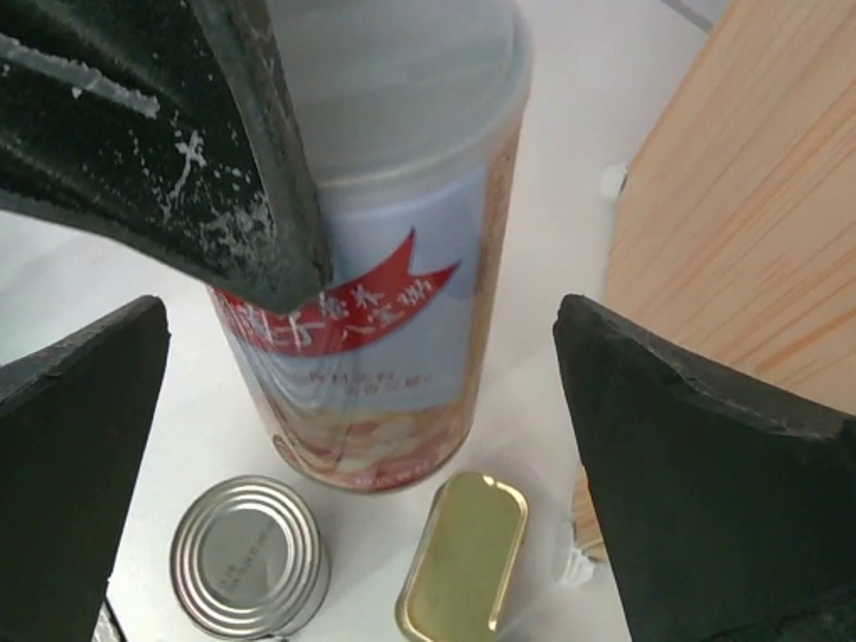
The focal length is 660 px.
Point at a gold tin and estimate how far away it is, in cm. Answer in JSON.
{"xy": [454, 592], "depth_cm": 35.7}
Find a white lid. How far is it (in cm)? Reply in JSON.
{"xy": [405, 51], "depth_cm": 10.2}
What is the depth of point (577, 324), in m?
0.14
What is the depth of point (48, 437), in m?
0.09
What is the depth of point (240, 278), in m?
0.09
